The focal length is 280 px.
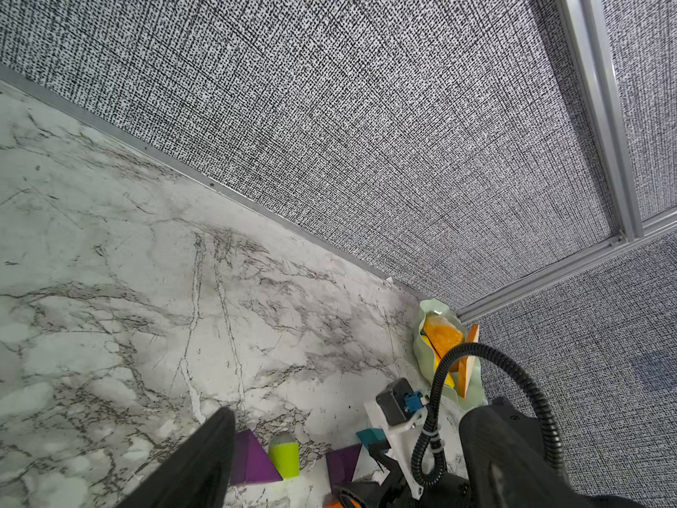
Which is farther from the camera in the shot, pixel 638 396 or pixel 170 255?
pixel 638 396

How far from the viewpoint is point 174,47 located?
0.337 meters

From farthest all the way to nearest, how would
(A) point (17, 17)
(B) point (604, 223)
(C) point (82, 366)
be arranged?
1. (B) point (604, 223)
2. (A) point (17, 17)
3. (C) point (82, 366)

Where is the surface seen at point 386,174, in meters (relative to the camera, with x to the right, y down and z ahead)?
(0.085, -0.129, 0.496)

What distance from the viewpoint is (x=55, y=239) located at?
266 mm

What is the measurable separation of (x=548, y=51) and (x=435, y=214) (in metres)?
0.282

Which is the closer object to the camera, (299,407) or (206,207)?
(299,407)

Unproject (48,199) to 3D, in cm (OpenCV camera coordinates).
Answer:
(-27.2, -4.8, 27.8)

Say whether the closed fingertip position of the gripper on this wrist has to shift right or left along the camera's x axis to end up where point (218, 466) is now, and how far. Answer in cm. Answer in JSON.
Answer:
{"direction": "left", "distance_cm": 3.9}

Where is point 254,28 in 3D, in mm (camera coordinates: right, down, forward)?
(-95, -240, 332)

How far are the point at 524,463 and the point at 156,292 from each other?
0.333m

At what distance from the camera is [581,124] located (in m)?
0.450

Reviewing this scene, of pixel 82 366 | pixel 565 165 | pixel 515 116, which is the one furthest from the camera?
pixel 565 165

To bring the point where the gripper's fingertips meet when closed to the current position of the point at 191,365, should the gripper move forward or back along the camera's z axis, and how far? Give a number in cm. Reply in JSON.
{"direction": "forward", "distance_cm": 19.8}

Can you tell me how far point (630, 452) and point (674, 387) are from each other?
0.487ft

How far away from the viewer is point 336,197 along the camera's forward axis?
52.1cm

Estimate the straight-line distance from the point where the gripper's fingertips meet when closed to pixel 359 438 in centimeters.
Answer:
35.3

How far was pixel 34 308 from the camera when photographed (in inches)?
9.28

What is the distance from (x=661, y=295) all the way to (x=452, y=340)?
47.8 centimetres

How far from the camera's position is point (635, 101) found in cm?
42.3

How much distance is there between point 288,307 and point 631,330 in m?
0.746

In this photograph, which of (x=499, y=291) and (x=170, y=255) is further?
(x=499, y=291)

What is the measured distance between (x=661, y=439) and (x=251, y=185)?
0.883 m

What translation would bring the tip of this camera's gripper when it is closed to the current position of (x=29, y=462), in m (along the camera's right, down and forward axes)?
(-0.213, 0.080, 0.104)

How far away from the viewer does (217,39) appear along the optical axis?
0.335 m

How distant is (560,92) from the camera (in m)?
0.412

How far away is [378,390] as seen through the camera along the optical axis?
0.463 m
